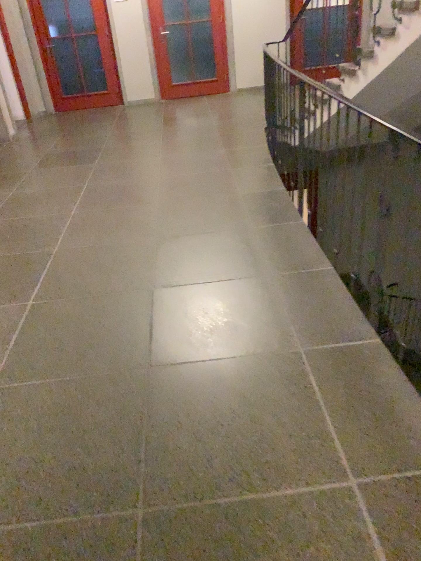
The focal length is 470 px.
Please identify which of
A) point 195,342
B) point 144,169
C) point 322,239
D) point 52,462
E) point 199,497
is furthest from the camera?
point 144,169

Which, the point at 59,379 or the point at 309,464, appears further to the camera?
the point at 59,379

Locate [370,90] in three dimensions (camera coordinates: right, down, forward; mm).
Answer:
(1263, -1448, 3654)

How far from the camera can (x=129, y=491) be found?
5.08ft

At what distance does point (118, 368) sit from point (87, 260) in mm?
1132

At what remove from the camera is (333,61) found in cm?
410

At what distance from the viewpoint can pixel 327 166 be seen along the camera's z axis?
8.86ft

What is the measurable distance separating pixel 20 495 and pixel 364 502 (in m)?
1.12

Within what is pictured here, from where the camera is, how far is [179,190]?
4035 mm

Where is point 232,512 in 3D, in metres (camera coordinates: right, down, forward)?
(0.07, 0.74, 1.44)

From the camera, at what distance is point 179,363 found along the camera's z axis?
2074 mm

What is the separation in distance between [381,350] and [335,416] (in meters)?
0.44

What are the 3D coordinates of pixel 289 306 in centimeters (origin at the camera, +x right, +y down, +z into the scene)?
(41, 16, 237)

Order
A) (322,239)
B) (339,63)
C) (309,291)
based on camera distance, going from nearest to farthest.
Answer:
(309,291)
(322,239)
(339,63)

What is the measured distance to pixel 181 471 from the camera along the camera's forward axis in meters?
1.60

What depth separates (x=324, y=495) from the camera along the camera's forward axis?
1.46m

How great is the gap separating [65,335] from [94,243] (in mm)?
1055

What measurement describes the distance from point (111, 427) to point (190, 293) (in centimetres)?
95

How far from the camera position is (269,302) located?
7.96 feet

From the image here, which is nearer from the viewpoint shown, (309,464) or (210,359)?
(309,464)

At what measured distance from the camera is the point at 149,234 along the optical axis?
3297mm

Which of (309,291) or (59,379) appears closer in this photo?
(59,379)

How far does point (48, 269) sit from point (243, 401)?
1706mm
